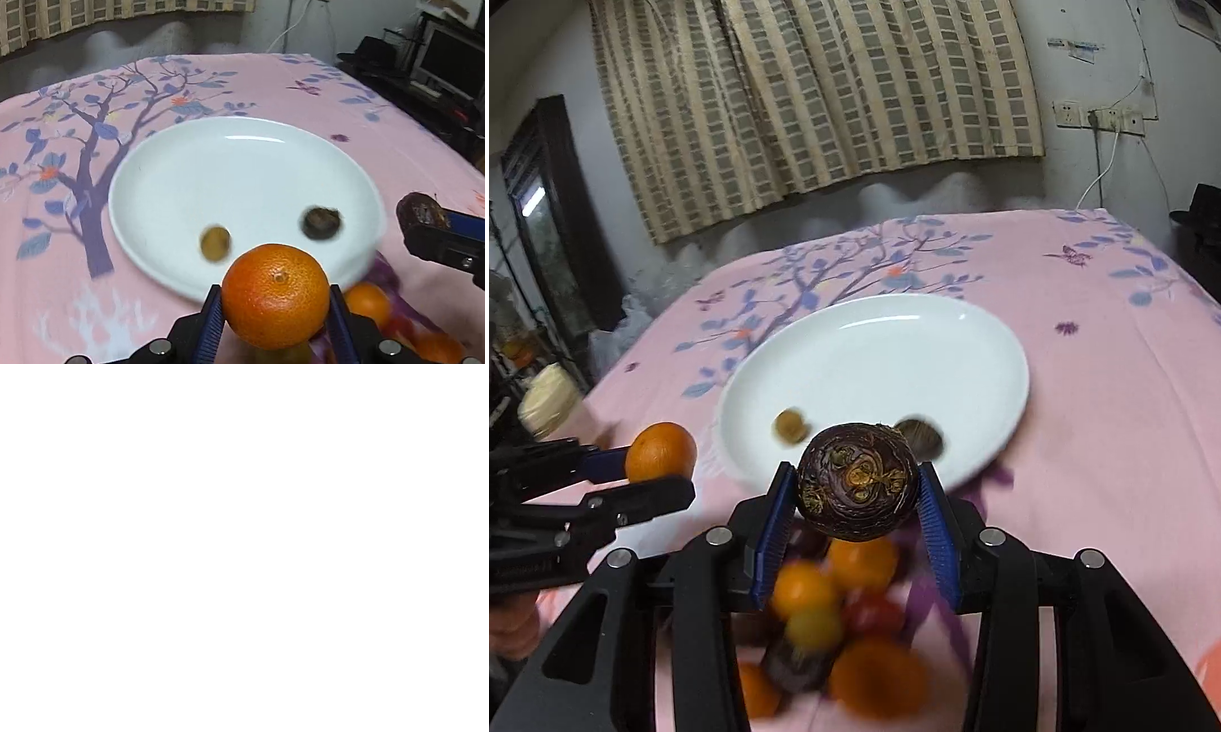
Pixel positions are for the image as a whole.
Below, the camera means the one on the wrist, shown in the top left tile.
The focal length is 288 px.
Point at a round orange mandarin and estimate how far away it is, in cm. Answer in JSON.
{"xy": [276, 296], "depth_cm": 9.8}
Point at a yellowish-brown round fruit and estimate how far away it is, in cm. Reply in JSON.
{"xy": [215, 242], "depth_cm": 21.2}
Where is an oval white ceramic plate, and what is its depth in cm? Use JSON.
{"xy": [166, 177], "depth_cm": 28.1}
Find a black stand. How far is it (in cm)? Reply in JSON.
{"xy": [466, 113], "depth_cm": 89.5}
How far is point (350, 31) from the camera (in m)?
1.162
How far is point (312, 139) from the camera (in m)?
0.340
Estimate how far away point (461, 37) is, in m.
0.989
